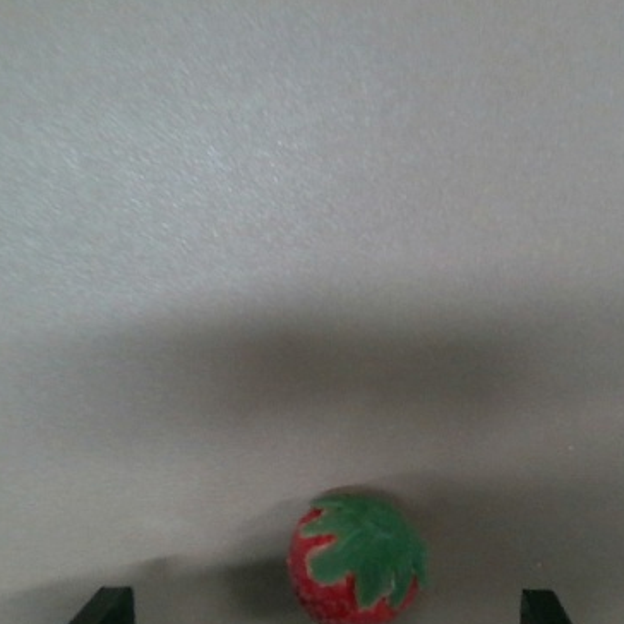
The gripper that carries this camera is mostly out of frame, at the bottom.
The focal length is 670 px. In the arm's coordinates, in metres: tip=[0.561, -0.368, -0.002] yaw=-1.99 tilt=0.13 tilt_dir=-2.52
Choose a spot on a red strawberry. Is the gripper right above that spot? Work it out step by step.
Red strawberry: pixel (355, 552)
Going straight down, the gripper lands at: (328, 604)
Gap right in the image ≈ 0.006 m
Gap up in the image ≈ 0.021 m
Image right, in the arm's axes = (cos(yaw), sin(yaw)) = (cos(-1.99), sin(-1.99)) = (-0.407, -0.913)
Image up, in the arm's axes = (-sin(yaw), cos(yaw)) = (0.913, -0.407)
Move = gap right × image right + gap up × image up = 0.006 × (-0.407, -0.913) + 0.021 × (0.913, -0.407) = (0.017, -0.014) m
Goal = tip + move = (0.561, -0.368) + (0.017, -0.014) = (0.578, -0.382) m
Distance to move = √(0.017² + (-0.014)²) = 0.022 m
Lined up (within 0.02 m)? 0.022 ≥ 0.02, so no
